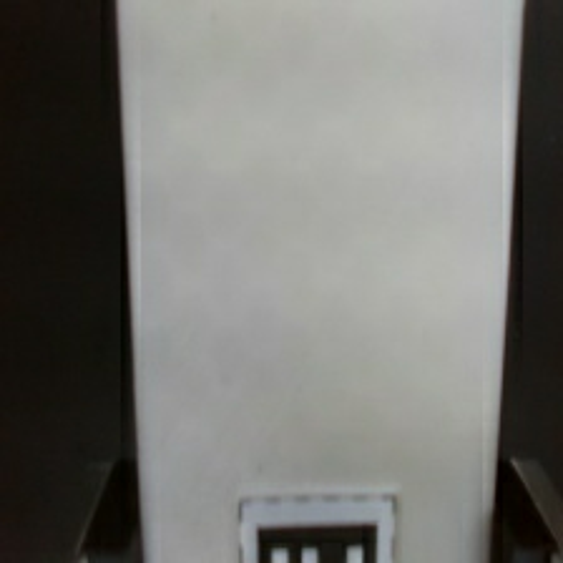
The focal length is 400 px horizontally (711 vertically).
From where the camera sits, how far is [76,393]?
0.759 ft

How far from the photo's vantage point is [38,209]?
217mm

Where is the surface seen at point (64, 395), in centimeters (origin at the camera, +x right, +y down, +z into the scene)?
(-12.8, 3.9, 23.1)

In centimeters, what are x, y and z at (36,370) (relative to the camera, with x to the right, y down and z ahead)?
(-14.3, 3.0, 22.9)

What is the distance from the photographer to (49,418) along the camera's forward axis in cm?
23.3

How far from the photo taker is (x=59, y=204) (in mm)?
215

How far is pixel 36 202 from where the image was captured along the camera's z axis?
21.7cm

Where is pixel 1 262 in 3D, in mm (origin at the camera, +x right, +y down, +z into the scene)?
(-158, -4, 221)

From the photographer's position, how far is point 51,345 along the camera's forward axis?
228mm

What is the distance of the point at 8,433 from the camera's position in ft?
0.77

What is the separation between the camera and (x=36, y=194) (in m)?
0.22

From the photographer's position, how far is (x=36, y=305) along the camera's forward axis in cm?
22.5
